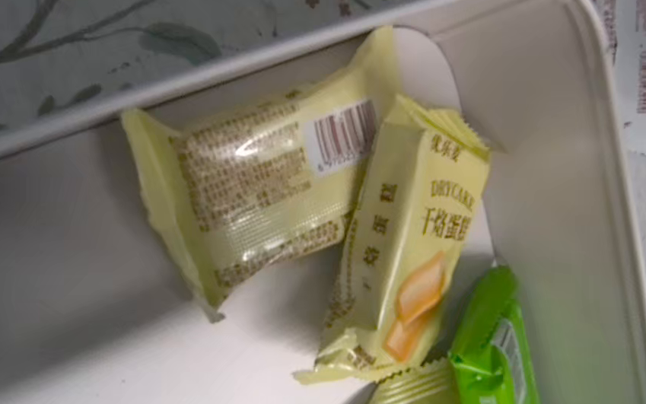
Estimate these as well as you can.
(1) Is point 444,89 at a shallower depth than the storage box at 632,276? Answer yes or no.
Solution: No
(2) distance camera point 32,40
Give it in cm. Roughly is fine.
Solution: 13 centimeters
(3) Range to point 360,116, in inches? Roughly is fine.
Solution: 6 inches
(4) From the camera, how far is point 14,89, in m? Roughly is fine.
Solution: 0.12 meters
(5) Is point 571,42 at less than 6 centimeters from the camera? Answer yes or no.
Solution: No
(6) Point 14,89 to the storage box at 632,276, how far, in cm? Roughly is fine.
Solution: 16 centimeters
